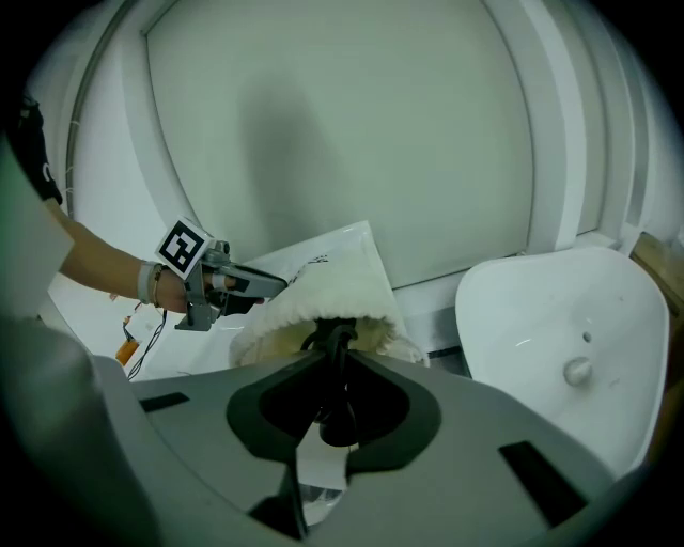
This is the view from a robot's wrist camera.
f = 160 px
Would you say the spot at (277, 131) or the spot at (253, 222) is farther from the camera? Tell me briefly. The spot at (253, 222) sits farther back.
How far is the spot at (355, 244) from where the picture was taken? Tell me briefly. Roughly 45.6 cm from the viewpoint.
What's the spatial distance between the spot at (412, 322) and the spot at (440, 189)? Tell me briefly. Just about 51.2 cm.
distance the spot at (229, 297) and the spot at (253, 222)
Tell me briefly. Roughly 49.3 cm in a straight line.
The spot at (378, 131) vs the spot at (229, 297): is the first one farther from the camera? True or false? true
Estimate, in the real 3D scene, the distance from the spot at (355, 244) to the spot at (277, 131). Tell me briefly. approx 48.6 cm
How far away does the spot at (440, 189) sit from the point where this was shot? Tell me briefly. About 49.9 cm from the camera.
